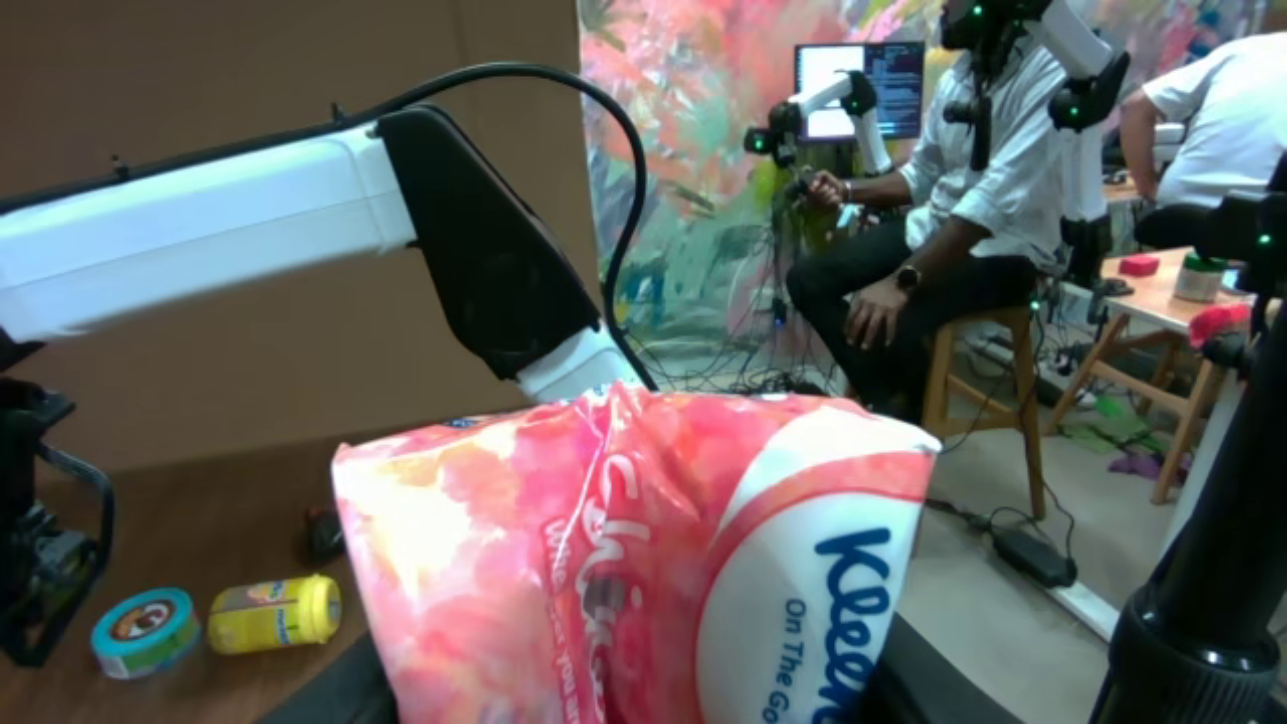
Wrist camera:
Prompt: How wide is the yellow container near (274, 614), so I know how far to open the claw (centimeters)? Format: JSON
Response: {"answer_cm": 5.5}

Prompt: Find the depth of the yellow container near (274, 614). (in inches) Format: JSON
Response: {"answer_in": 21.3}

